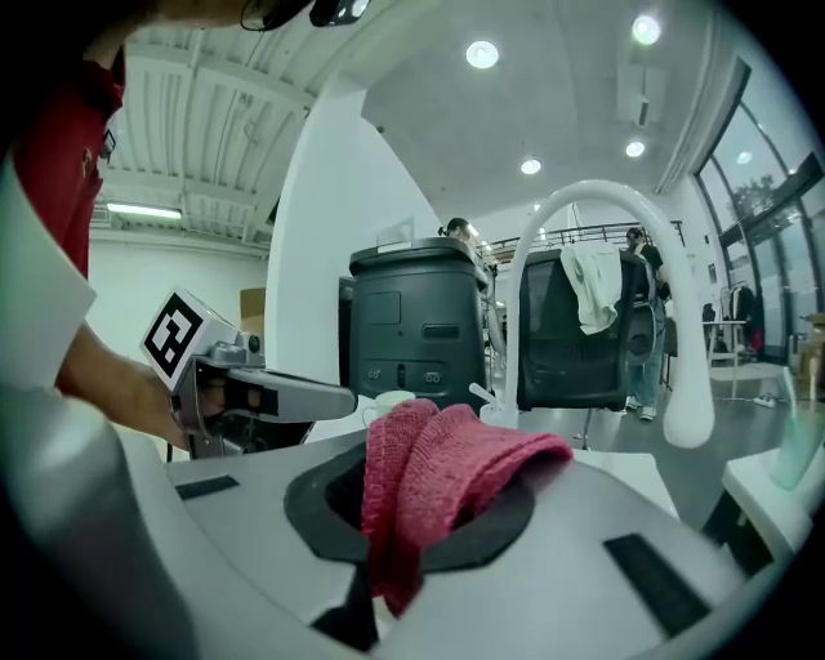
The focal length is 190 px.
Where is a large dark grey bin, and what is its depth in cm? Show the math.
Location: (417, 338)
Opposite edges: (351, 322), (481, 324)
Apparent size = √((481 − 351)² + (324 − 322)²) = 130 px
True size ≈ 51.4 cm
Depth = focal length × true size ÷ apparent size = 190 × 51.4 ÷ 130 = 75.1 cm
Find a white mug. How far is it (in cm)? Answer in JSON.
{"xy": [384, 402], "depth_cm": 36.4}
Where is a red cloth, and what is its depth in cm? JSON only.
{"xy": [433, 447], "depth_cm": 6.8}
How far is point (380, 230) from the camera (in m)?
2.114
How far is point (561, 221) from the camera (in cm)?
433.5
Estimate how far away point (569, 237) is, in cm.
415.7
